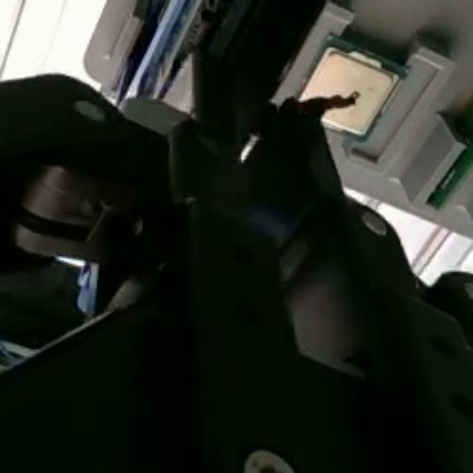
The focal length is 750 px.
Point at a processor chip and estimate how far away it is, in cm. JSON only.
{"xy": [354, 75], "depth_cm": 29.9}
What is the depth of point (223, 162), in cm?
11.9
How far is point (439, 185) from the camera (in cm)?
31.4
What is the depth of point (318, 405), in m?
0.075
